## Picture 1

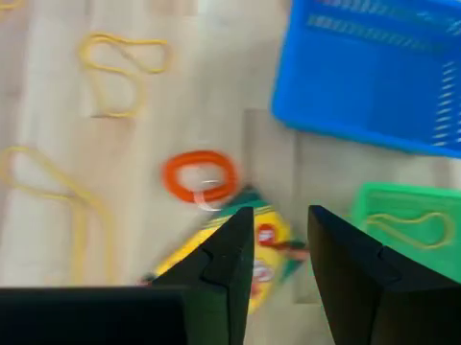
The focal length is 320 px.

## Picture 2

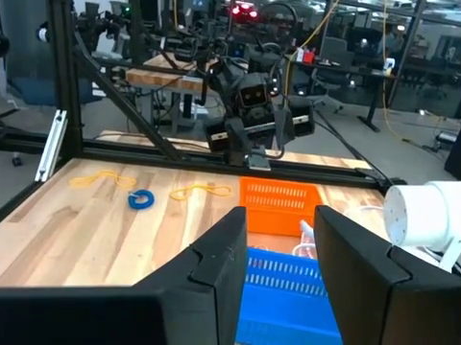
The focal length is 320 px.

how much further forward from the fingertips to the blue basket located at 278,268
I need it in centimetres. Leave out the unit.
25.7
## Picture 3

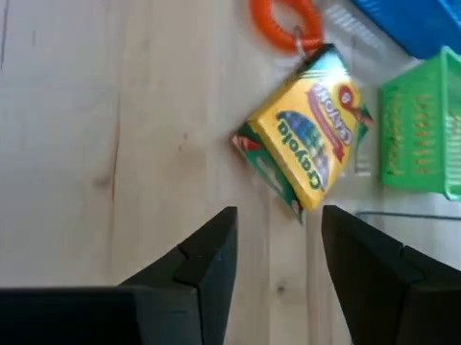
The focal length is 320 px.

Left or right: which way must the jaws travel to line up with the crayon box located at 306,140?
right
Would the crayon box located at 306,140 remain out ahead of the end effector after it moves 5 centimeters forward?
Yep.
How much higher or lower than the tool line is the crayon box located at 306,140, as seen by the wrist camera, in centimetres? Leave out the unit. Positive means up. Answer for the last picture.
+0.5
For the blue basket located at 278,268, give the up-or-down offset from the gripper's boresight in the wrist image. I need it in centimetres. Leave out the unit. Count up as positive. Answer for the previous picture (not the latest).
-21.7
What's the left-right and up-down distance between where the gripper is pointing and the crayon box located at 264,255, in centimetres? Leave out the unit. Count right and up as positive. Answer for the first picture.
(-0.6, -8.7)
